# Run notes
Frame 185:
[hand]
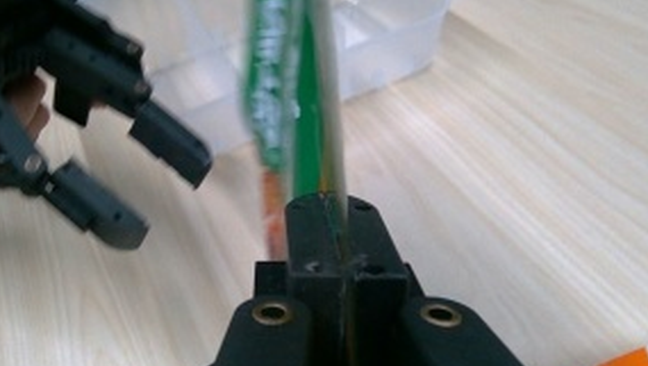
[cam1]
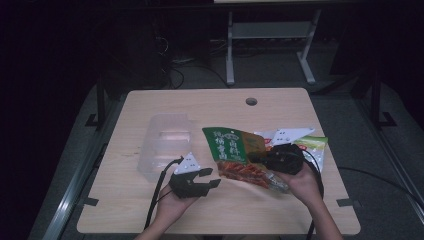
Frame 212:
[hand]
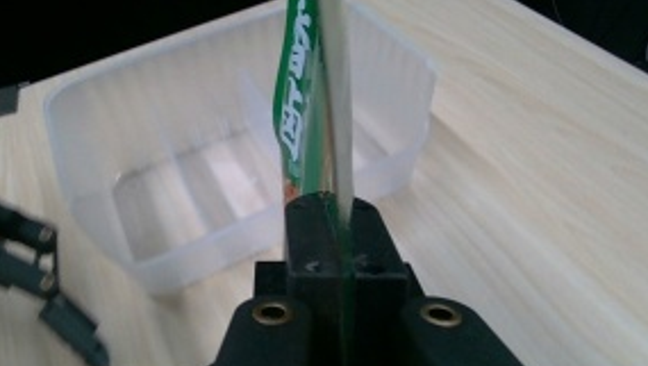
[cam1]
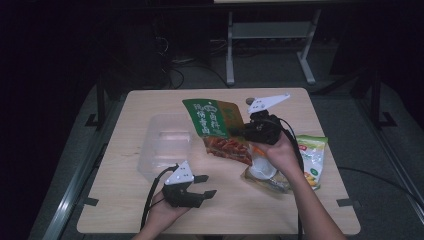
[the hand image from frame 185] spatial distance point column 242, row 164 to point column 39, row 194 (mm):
160
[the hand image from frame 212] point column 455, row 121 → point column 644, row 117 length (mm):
148
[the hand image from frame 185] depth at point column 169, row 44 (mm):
396
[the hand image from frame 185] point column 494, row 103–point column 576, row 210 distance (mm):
99
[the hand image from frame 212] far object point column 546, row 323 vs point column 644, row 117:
point column 644, row 117
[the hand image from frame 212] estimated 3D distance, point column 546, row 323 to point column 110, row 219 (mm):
296
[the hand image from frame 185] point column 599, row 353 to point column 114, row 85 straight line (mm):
251
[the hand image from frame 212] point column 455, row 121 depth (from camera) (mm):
426
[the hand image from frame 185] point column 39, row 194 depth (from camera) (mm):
178
